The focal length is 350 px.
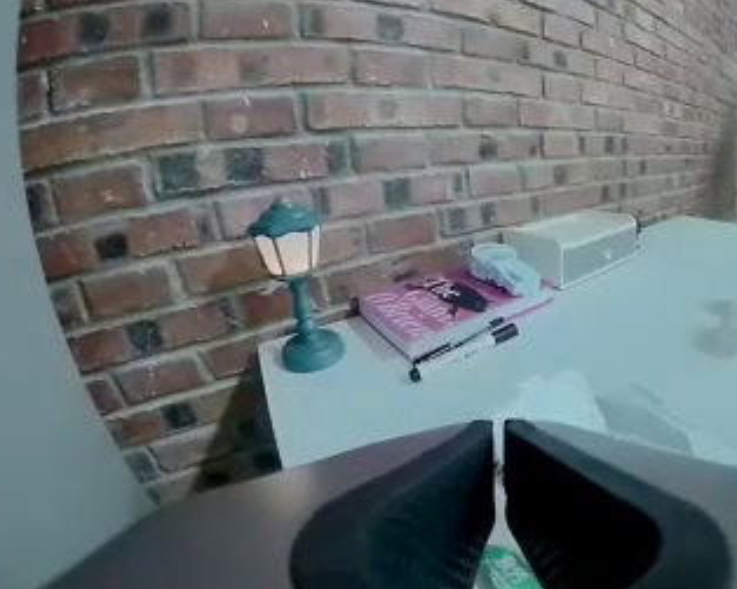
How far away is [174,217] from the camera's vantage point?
413 millimetres

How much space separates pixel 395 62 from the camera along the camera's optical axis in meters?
0.435

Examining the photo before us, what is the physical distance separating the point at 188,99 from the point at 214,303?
0.240 metres

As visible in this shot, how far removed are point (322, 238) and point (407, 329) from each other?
0.173m

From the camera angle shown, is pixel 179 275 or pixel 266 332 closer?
pixel 179 275

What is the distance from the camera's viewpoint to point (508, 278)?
439 millimetres

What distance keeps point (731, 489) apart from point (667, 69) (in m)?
1.183

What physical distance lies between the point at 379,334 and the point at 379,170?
22.3 centimetres

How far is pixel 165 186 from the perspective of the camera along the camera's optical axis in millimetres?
398

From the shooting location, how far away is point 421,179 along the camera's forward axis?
50.5 cm

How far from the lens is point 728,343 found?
0.256 m

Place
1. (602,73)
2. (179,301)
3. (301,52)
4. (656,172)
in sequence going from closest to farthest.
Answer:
(301,52)
(179,301)
(602,73)
(656,172)

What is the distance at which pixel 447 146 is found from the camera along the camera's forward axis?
0.502m

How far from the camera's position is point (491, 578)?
14.6 cm

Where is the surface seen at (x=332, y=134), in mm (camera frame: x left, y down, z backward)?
(55, -202, -444)

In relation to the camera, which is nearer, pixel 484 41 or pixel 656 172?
pixel 484 41

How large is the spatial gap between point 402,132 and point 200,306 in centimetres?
34.9

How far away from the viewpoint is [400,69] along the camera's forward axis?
1.445 ft

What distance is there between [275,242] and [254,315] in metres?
0.154

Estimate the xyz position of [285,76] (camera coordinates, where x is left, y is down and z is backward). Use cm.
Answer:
(11.5, -25.8, -40.0)

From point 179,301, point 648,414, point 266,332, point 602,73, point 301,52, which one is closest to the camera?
point 648,414

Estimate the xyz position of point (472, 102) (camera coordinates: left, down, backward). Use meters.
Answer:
(-0.150, -0.305, -0.492)
